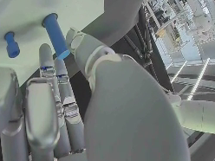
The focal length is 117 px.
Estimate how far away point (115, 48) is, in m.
0.667
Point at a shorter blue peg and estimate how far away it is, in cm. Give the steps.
Position in the image: (11, 42)
Opposite edges: (8, 31), (15, 57)
Size in pixels = sqrt((15 - 8)^2 + (57 - 31)^2) = 27 px
Physical size ≈ 2.5 cm
Depth = focal length * physical size / size in pixels = 117 * 2.5 / 27 = 10.8 cm
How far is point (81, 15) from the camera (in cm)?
18.2
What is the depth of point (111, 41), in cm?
52.4
